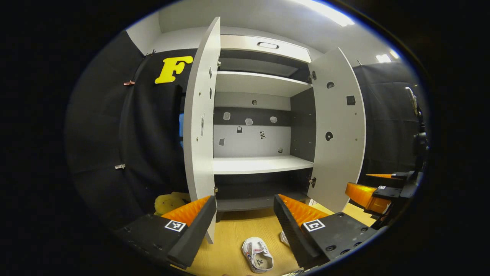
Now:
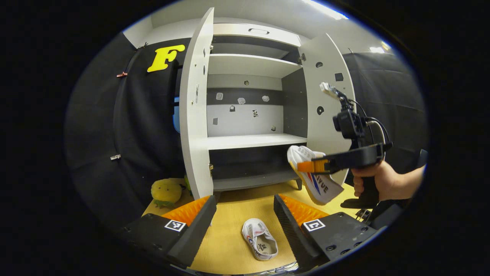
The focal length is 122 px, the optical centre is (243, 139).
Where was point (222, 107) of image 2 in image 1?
[229, 127]
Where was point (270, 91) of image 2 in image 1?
[278, 112]
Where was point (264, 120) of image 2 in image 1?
[271, 141]
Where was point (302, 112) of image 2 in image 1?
[310, 135]
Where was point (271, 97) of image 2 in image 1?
[279, 118]
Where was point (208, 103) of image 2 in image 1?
[215, 123]
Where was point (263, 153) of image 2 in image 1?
[268, 175]
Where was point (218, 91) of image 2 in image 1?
[226, 110]
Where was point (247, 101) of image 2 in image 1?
[254, 122]
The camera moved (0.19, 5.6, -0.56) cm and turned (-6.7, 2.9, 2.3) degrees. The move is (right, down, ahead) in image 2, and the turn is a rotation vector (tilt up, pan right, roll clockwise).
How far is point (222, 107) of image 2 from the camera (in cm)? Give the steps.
In image 1: (229, 127)
Lens distortion: too large to triangulate
Estimated depth: about 70.2 cm
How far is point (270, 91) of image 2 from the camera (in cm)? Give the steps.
In image 1: (278, 112)
Lens distortion: too large to triangulate
Estimated depth: about 73.0 cm
